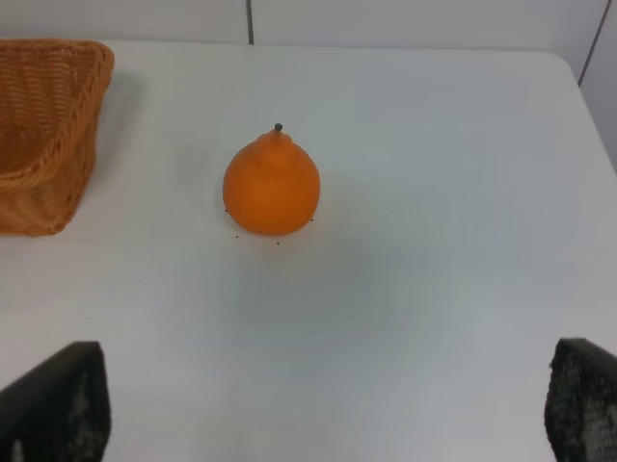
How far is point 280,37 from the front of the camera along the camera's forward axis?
0.710 meters

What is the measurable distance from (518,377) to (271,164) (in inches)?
9.29

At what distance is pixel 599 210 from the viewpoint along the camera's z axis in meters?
0.501

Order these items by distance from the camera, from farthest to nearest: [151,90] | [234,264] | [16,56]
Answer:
[151,90] → [16,56] → [234,264]

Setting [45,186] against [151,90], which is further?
[151,90]

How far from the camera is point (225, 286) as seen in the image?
1.535ft

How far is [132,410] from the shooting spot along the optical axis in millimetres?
401

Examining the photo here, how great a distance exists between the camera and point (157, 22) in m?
0.717

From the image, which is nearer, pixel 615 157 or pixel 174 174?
pixel 174 174

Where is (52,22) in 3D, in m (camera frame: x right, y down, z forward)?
(-0.317, -0.265, 0.732)

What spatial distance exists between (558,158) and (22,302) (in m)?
0.485

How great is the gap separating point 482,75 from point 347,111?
0.160 meters

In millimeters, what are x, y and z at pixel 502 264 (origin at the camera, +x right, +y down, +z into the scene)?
(157, 24, 467)

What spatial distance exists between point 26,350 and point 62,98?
259mm

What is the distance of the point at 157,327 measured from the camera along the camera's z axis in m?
0.446

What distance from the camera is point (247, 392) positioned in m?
0.405

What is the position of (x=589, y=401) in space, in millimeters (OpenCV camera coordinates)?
(49, 29, 101)

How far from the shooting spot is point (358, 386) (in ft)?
1.323

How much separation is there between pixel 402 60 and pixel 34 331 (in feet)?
1.565

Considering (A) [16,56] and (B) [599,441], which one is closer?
(B) [599,441]

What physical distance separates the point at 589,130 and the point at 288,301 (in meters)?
0.348

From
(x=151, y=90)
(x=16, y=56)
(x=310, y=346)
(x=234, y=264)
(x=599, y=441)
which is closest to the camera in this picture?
(x=599, y=441)

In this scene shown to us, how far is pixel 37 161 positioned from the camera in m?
0.440
